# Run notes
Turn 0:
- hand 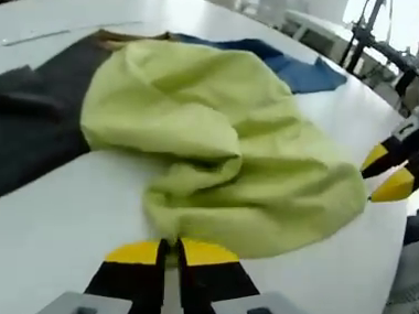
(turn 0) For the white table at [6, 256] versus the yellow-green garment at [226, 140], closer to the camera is the white table.
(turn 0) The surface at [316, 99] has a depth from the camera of 33 cm.
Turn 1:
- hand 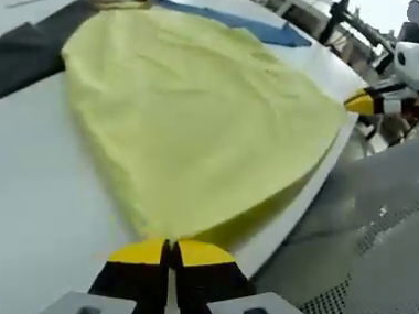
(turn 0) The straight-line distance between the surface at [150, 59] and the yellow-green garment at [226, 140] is 14 cm.
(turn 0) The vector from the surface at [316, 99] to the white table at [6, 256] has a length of 40 cm.
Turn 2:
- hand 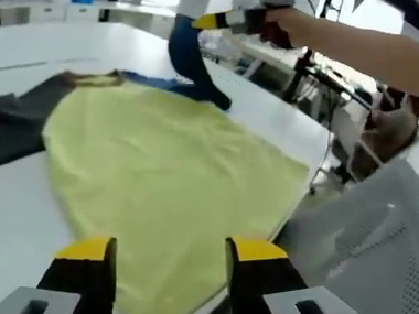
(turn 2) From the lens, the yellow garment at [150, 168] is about 27 cm away.
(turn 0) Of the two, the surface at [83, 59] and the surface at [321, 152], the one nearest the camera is the surface at [321, 152].
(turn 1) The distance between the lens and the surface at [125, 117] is 18 cm.
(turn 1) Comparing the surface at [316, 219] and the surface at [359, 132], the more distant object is the surface at [359, 132].
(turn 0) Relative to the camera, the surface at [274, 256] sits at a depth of 14 cm.
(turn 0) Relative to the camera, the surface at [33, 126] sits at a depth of 15 cm.
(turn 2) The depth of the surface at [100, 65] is 49 cm.
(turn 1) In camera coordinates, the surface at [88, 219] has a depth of 13 cm.
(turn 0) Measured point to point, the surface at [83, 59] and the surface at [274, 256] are 28 cm apart.
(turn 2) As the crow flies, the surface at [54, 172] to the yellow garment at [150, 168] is 11 cm.
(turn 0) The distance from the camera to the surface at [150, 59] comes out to 23 cm.
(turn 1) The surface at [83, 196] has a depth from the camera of 14 cm.
